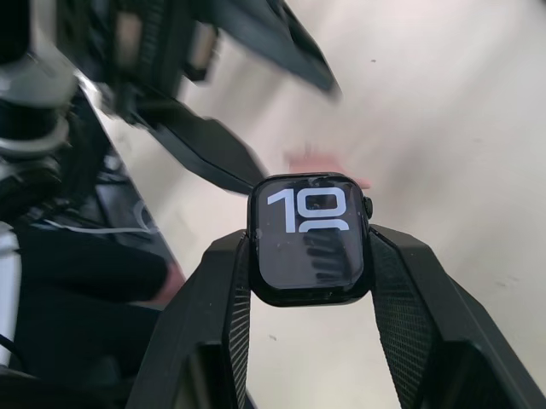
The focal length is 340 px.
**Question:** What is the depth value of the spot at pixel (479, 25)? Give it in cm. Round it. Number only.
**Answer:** 15

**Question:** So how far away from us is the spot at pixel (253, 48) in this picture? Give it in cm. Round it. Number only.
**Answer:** 12

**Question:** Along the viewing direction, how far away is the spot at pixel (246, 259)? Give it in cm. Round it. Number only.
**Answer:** 9

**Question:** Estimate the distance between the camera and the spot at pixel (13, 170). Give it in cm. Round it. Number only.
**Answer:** 25

